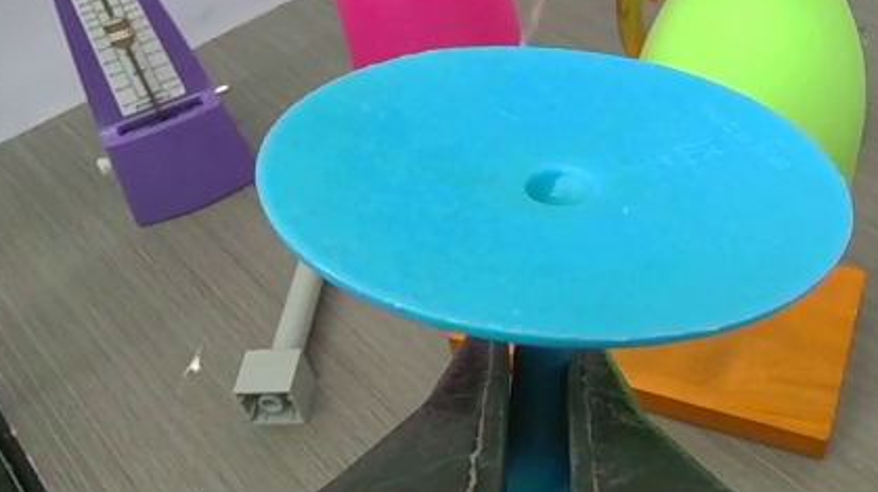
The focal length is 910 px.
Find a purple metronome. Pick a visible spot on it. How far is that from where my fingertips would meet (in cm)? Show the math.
Where the fingertips would meet: at (541, 359), depth ≈ 14.9 cm
Purple metronome: at (168, 132), depth ≈ 59.8 cm
Ahead = object depth - fingertip depth = 59.8 - 14.9 = 44.9 cm
Right of the fingertips ≈ -25.7 cm
Down from the fingertips ≈ -9.9 cm
Distance = √(ahead² + right² + down²) = √(44.9² + (-25.7)² + (-9.9)²) = 52.7 cm
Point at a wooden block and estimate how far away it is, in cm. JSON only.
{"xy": [749, 384], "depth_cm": 47.6}
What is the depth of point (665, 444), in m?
0.097
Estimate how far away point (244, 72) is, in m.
0.754
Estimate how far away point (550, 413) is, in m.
0.119
